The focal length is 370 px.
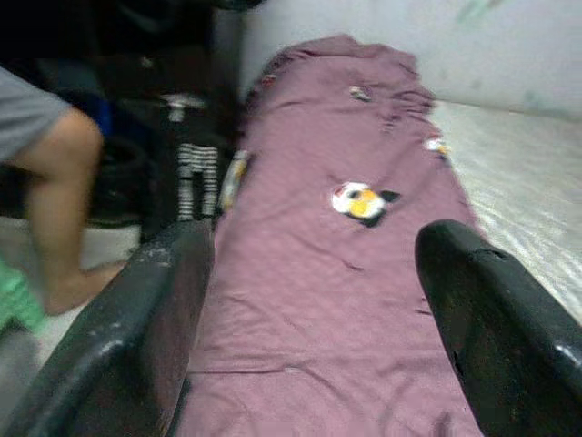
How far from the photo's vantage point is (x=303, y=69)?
1.02 m

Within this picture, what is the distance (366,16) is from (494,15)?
1.239 feet

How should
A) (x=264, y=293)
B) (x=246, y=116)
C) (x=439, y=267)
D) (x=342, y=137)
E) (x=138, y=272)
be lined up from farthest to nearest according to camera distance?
(x=246, y=116), (x=342, y=137), (x=264, y=293), (x=439, y=267), (x=138, y=272)

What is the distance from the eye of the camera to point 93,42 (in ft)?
2.84

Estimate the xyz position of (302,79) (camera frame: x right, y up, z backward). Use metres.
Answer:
(0.022, 0.375, -0.985)

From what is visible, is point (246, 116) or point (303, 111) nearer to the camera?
point (303, 111)

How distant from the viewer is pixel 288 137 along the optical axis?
2.676ft

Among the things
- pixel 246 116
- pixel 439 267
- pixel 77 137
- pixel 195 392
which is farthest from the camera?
pixel 246 116

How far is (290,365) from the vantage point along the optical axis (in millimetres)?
416

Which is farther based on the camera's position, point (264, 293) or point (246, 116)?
point (246, 116)

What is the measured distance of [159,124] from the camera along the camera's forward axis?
0.96 meters

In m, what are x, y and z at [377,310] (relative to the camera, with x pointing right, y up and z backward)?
(0.111, -0.120, -0.489)

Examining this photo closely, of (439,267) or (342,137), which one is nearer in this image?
(439,267)

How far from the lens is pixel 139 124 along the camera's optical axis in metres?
0.99

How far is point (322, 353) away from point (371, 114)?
67.4 centimetres

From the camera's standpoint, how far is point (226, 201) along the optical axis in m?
0.90

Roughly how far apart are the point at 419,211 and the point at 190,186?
602 mm

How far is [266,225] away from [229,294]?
0.482 feet

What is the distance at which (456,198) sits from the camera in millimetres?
729

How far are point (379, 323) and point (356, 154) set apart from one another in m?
0.42

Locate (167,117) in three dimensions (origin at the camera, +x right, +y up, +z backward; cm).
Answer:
(-32.8, 26.5, -95.6)

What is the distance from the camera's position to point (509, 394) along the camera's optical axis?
63 millimetres

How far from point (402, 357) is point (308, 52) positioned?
93.7 cm
